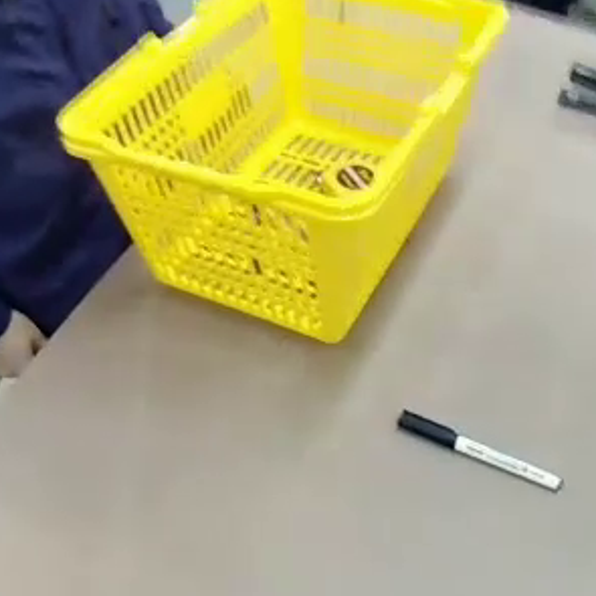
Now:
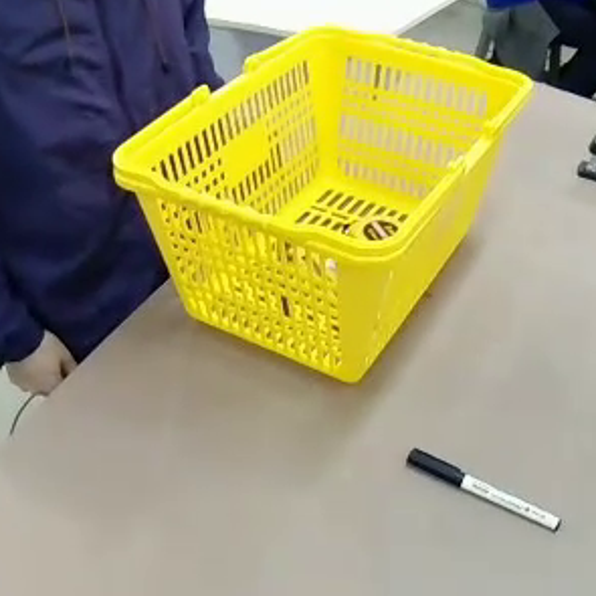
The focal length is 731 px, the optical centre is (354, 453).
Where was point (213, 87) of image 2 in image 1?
[162, 35]
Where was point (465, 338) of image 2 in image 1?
[450, 286]
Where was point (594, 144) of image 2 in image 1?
[574, 72]
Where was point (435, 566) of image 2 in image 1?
[431, 536]
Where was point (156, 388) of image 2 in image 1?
[127, 362]
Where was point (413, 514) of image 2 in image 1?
[405, 481]
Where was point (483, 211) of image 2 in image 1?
[462, 148]
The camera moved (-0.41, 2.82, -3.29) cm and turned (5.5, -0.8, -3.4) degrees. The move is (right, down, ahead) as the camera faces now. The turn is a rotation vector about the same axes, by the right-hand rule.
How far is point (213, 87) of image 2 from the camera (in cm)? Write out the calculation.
In image 1: (162, 35)
Lens distortion: too large to triangulate
Depth ≈ 82.3 cm
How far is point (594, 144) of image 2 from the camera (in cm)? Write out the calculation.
In image 1: (574, 72)
Lens distortion: too large to triangulate
Depth ≈ 85.2 cm
